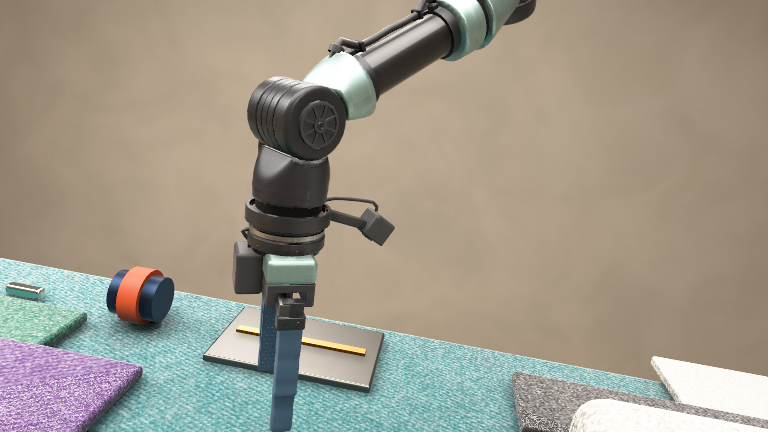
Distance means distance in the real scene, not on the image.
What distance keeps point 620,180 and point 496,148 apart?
49.5cm

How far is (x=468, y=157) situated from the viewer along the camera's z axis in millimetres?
2191

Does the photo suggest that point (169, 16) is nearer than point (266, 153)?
No

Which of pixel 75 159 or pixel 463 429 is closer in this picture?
pixel 463 429

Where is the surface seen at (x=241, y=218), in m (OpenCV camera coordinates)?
(-0.619, 0.011, 2.386)

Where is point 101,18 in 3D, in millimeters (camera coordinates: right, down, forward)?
(-1147, -802, 2230)

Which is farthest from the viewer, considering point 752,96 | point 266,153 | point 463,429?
point 752,96

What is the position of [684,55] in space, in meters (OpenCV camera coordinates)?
(1.090, -0.582, 1.993)

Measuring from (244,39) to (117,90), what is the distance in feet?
1.978

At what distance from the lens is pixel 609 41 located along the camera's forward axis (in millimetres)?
2012

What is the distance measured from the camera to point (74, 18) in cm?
224.5

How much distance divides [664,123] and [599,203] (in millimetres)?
376

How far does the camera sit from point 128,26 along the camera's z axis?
2.225 metres

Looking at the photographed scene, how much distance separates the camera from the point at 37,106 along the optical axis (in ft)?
7.771

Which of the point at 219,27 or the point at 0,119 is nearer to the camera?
the point at 219,27

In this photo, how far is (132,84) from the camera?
2288 mm

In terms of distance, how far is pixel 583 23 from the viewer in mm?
2007

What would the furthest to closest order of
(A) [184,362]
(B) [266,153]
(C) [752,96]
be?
(C) [752,96] → (A) [184,362] → (B) [266,153]

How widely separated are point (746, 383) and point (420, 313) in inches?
62.25

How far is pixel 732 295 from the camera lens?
2203mm

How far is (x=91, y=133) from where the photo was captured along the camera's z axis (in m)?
2.370

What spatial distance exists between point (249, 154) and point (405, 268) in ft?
2.676

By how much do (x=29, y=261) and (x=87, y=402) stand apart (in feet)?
7.760
